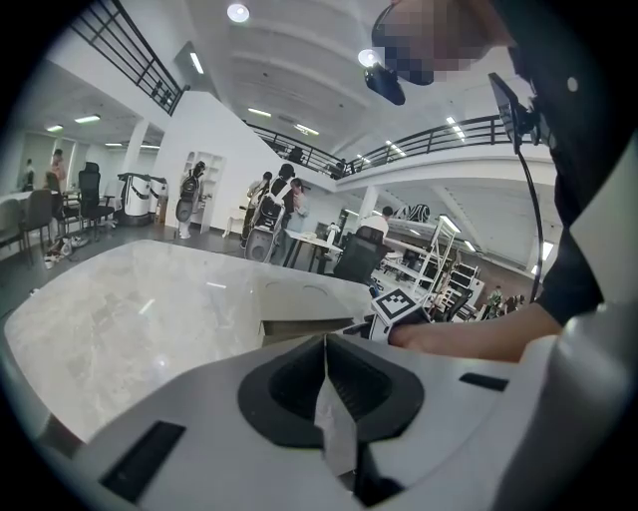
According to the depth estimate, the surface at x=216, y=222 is 3.3 m from the camera.
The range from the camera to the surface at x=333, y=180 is 5.1 m.
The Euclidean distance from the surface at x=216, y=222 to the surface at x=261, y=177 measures 1.6 m.
